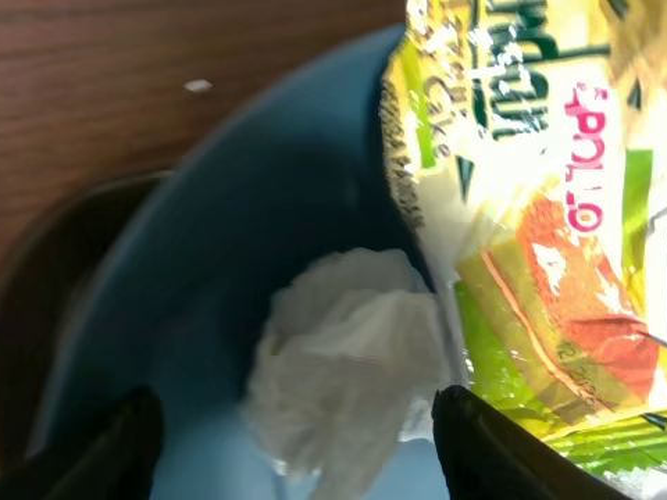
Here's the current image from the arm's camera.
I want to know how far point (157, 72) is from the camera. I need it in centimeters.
Point (157, 72) sits about 13.2 cm away.
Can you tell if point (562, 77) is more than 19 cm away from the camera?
No
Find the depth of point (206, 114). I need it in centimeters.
The camera is 13.3 cm from point (206, 114).
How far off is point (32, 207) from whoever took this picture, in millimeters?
Around 122 mm.
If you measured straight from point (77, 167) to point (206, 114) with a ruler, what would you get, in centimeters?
About 4.1 cm.
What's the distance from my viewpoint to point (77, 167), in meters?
It's roughly 0.125 m from the lens.
